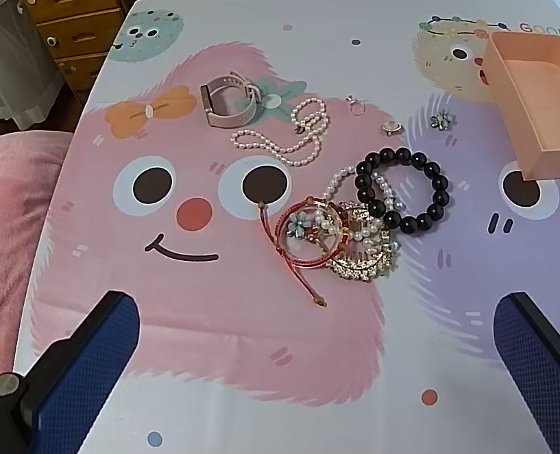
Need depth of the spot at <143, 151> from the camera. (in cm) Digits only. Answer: 42.0
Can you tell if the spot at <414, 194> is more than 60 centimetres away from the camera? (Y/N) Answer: N
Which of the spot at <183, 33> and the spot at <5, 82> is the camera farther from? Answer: spot at <5, 82>
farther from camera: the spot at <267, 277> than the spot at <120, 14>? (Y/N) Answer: N
